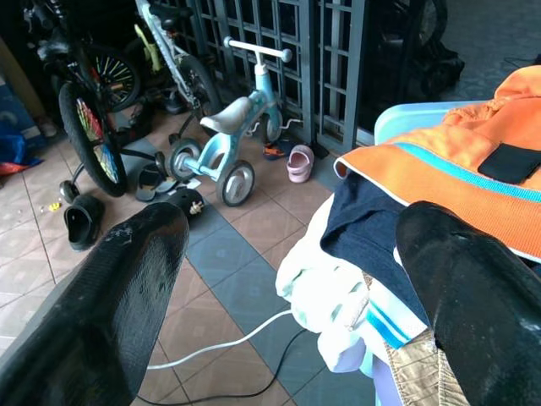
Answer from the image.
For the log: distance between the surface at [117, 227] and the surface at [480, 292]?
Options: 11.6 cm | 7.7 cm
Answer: 7.7 cm
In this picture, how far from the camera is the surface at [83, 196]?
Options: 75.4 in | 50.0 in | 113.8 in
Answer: 50.0 in
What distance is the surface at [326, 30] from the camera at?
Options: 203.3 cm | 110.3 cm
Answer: 110.3 cm
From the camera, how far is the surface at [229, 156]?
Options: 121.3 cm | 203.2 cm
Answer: 121.3 cm
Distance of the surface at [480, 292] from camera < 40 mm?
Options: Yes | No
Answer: No
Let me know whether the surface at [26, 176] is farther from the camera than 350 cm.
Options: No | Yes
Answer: No
